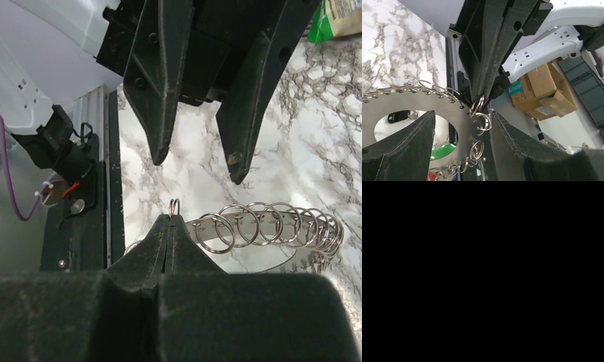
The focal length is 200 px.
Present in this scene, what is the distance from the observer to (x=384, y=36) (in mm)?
445

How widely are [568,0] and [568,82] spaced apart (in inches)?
98.58

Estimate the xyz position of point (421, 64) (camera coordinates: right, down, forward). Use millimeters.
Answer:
(-160, -68, 501)

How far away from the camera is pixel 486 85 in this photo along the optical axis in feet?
0.596

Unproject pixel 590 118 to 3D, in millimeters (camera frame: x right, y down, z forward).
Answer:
(1226, 319, 2289)

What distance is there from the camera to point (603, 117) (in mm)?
2198

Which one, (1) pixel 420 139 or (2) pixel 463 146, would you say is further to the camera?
(2) pixel 463 146

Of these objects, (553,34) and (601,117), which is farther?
(601,117)

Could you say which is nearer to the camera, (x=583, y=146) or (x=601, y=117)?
(x=583, y=146)

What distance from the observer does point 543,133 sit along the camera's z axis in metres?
0.897

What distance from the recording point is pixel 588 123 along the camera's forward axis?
2.283m

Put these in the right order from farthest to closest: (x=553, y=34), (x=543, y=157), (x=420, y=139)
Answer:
(x=553, y=34)
(x=420, y=139)
(x=543, y=157)

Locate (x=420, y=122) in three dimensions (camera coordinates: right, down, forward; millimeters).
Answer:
(-38, 19, 115)

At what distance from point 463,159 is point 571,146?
2.384m

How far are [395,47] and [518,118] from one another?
0.563 meters

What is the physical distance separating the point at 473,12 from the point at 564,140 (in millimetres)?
2460

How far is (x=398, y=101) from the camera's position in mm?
177

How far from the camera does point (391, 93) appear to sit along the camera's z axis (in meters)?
0.172

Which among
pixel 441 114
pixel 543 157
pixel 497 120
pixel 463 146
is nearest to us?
pixel 543 157

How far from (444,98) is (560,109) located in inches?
32.47

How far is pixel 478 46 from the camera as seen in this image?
0.658ft

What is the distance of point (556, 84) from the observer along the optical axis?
1044 mm

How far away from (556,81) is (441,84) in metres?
0.709
